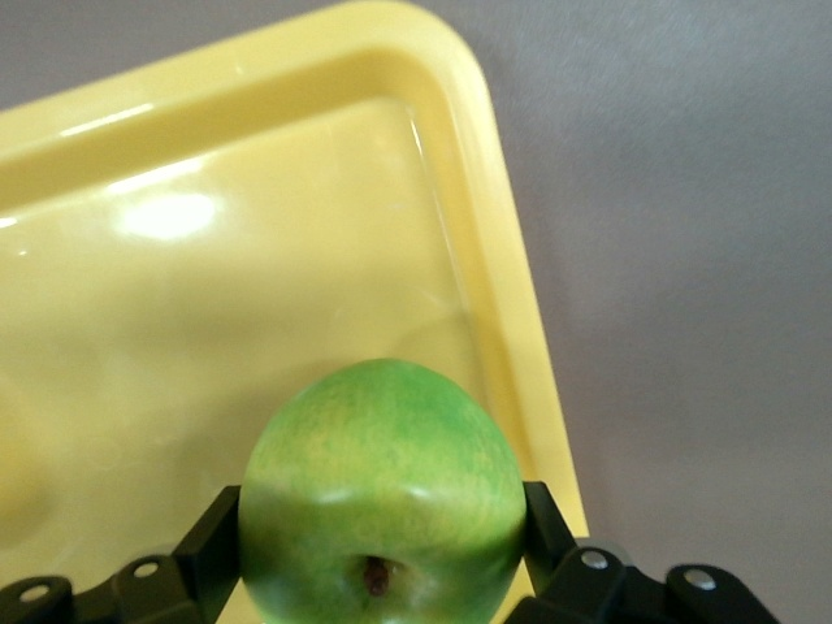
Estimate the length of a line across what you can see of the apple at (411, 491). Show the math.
Physical span: about 7.4 cm
Opposite edges: (241, 491), (524, 491)
Span in the image = 524 - 241 = 283 px
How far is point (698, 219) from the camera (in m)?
0.194
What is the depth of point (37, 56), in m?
0.182
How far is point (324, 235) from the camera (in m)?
0.191
